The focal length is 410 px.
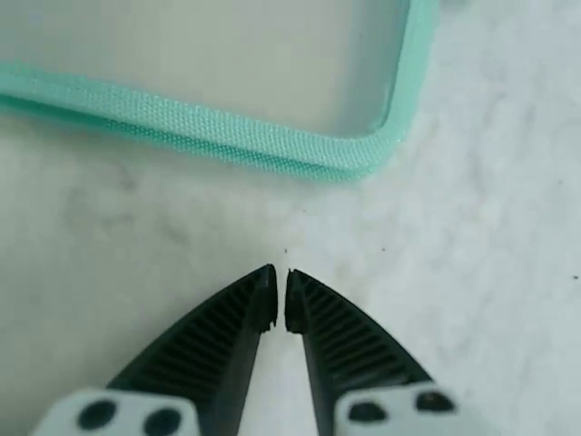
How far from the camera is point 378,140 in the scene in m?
0.14

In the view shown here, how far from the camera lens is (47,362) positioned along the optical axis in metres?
0.13

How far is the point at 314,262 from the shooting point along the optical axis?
13.8 centimetres

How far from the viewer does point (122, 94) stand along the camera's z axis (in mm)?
124

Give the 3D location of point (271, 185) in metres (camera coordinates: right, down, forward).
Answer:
(-0.009, -0.011, 0.140)

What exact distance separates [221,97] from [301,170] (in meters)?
0.04

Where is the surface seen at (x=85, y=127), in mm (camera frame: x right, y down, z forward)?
(-71, -30, 136)

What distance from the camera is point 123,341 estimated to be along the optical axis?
0.423ft

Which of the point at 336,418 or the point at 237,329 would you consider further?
the point at 237,329

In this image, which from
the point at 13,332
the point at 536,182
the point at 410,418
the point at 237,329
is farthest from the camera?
the point at 536,182

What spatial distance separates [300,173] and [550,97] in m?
0.10

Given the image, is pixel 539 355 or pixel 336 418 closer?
pixel 336 418

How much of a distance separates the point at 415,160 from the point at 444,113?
0.02m

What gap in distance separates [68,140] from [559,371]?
18.4 centimetres

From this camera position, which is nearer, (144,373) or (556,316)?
(144,373)

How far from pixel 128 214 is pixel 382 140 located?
3.43 inches

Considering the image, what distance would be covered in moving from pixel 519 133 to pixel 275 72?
3.64 inches

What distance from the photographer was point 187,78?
141 mm

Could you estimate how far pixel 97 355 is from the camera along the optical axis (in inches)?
5.03

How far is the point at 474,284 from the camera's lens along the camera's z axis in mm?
143

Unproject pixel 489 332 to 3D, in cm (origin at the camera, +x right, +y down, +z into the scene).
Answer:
(6.6, 3.9, 14.2)

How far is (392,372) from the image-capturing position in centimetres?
8.6

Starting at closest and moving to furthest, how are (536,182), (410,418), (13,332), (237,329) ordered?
(410,418)
(237,329)
(13,332)
(536,182)
